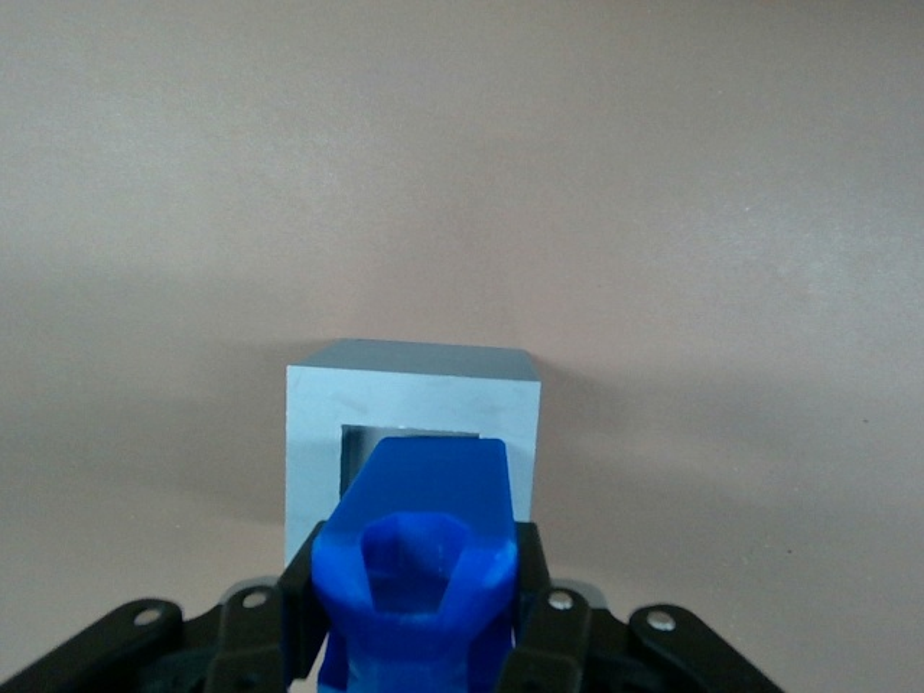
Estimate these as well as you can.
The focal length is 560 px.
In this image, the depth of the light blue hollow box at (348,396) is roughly 19.8cm.
